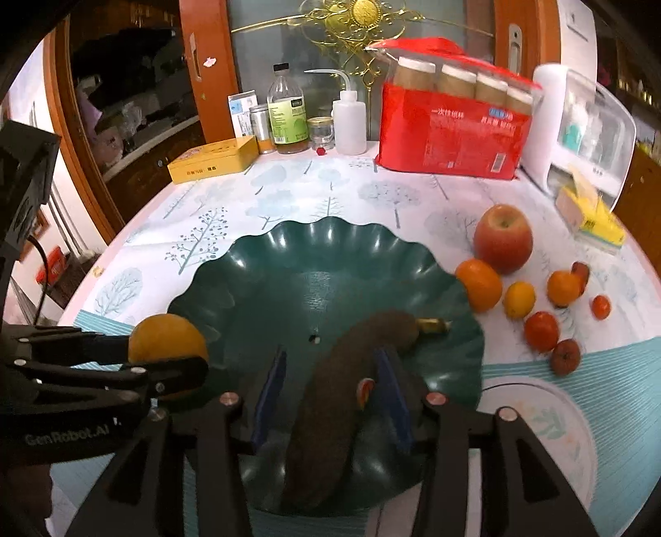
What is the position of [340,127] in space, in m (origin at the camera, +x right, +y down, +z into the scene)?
(0.015, -0.292, 0.403)

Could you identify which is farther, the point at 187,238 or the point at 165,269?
the point at 187,238

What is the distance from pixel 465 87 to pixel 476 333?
34.7cm

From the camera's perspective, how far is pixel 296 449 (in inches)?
4.17

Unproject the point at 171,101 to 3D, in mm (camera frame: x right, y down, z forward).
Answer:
(-1273, -1452, 1295)

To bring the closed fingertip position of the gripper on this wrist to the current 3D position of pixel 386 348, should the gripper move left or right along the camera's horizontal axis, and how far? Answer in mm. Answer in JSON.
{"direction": "right", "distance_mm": 24}

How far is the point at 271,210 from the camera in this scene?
1.031 ft

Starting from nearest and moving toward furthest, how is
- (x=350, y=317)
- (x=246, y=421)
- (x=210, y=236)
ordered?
1. (x=246, y=421)
2. (x=350, y=317)
3. (x=210, y=236)

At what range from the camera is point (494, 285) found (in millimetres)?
170

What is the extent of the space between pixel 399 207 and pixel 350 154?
0.686 ft

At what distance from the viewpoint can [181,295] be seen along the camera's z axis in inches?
7.59

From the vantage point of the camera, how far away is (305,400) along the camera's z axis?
12.5cm

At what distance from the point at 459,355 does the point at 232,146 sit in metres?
0.490

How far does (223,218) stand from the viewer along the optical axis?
0.315m

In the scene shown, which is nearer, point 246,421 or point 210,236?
point 246,421

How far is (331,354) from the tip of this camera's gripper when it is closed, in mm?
17

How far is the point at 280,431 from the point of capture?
13.9cm

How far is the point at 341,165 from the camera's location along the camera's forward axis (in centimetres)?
40.5

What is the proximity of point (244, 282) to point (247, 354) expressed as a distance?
0.071 meters

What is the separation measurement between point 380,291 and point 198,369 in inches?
5.93

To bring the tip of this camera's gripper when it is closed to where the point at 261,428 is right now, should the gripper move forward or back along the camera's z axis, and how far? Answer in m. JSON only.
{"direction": "back", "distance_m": 0.059}

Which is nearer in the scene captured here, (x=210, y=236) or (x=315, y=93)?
(x=210, y=236)

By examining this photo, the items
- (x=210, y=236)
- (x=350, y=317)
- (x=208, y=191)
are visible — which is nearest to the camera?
(x=350, y=317)

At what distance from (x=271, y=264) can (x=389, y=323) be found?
12.6cm

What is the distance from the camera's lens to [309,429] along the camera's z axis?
112 mm

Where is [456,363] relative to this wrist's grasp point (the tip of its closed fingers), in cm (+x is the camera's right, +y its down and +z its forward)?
(8.3, 1.7, 2.0)

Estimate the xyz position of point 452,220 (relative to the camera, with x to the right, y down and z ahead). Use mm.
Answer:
(151, -80, 283)
